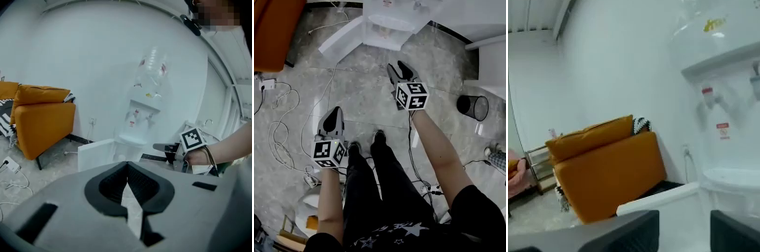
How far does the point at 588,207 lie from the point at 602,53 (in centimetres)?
137.1

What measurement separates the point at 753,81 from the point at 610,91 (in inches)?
53.37

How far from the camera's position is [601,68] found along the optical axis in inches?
60.48

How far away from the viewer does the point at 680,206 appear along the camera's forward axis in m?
0.399

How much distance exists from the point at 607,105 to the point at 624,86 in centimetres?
40.2

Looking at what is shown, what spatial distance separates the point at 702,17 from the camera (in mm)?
256

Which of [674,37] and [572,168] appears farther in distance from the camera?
[572,168]

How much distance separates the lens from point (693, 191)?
391 mm

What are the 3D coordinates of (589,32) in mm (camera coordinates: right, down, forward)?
(-590, -1119, 1639)

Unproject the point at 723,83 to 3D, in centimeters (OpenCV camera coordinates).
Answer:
(19.2, -10.2, 26.9)

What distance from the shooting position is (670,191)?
16.60 inches

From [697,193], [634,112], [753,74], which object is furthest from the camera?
[634,112]

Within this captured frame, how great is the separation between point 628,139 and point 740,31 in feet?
2.795

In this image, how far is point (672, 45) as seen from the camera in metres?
0.342

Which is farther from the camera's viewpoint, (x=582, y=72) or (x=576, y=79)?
(x=576, y=79)

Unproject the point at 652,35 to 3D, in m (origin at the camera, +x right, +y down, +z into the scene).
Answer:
(0.086, -0.602, 0.869)

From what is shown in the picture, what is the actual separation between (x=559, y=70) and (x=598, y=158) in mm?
2895

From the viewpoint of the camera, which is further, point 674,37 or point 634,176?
point 634,176

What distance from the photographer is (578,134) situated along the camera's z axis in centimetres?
79.8

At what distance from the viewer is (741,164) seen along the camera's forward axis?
10.68 inches

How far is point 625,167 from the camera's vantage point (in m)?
0.901

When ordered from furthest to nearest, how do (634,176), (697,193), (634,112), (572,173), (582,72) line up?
(582,72) > (634,112) > (634,176) > (572,173) > (697,193)

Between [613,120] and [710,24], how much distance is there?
780mm
